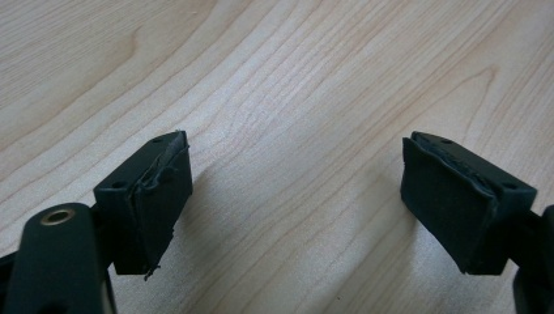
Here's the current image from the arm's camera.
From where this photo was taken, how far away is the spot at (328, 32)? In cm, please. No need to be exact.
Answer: 13 cm
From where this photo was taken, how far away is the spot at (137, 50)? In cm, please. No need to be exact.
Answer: 13 cm
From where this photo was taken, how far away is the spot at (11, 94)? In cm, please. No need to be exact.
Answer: 12 cm
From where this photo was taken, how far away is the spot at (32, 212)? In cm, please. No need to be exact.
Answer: 10 cm
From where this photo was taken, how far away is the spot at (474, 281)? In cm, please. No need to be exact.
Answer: 9 cm
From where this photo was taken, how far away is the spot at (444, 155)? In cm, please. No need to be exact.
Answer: 7 cm
